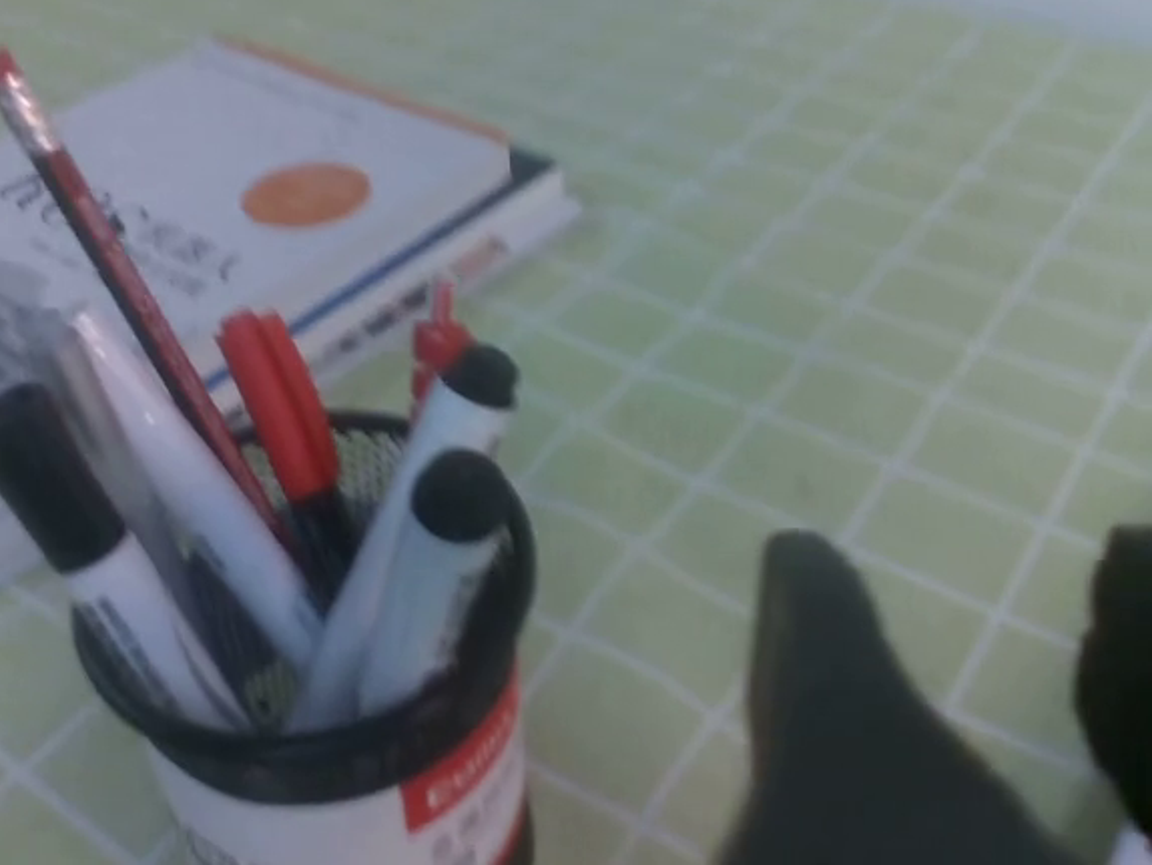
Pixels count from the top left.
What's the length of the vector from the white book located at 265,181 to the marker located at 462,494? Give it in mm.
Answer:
approx 332 mm
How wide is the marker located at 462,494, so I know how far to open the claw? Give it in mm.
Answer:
I'd estimate 14 mm.
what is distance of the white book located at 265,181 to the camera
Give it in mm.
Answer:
Around 491 mm.
